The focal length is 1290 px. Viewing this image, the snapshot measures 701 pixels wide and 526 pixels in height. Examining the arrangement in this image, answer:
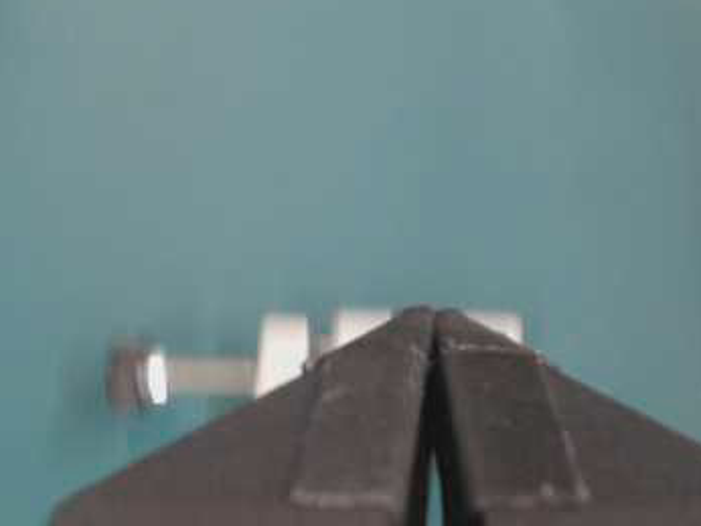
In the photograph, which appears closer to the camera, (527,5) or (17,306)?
(17,306)

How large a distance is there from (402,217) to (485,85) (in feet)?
0.172

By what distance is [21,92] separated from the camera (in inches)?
15.15

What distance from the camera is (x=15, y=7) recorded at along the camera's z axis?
15.91 inches

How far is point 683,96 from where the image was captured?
1.222ft

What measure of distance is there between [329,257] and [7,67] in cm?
12.1

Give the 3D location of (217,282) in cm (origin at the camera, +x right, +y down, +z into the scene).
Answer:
(-3.5, 0.5, 34.5)

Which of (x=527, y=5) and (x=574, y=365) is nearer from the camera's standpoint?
(x=574, y=365)

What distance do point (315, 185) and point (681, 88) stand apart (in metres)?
0.112

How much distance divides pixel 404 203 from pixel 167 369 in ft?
0.261

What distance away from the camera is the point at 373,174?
0.362m

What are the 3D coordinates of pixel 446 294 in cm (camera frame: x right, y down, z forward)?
(2.5, 0.8, 34.0)

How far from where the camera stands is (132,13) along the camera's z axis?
0.400 m

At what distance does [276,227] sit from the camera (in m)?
0.353

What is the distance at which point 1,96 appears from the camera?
1.261 feet

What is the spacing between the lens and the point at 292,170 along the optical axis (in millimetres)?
364

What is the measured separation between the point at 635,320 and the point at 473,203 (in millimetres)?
56

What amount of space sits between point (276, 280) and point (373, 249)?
27 mm

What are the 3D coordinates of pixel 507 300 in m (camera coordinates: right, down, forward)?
(0.041, 0.010, 0.338)

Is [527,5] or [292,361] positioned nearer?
[292,361]

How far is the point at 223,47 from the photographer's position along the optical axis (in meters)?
0.390
